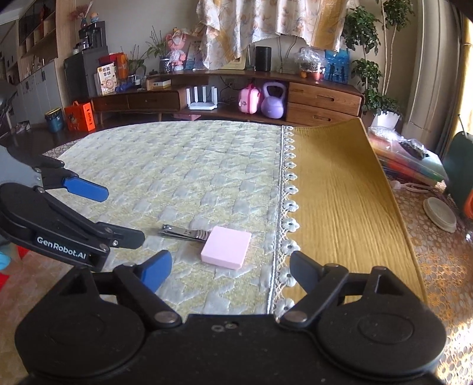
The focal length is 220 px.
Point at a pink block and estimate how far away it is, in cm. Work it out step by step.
Position in the image: (225, 248)
Edges: (205, 242), (246, 252)
Size in pixels = sqrt((246 - 205)^2 + (252 - 242)^2) = 42 px
Real size: about 4.2 cm
Distance from the camera = focal length * real size / size in pixels = 220 * 4.2 / 42 = 22.0 cm
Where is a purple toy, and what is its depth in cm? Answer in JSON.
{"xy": [271, 106], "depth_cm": 141.0}
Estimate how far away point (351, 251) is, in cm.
21.6
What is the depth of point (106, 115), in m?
2.043
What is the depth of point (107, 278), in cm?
8.0
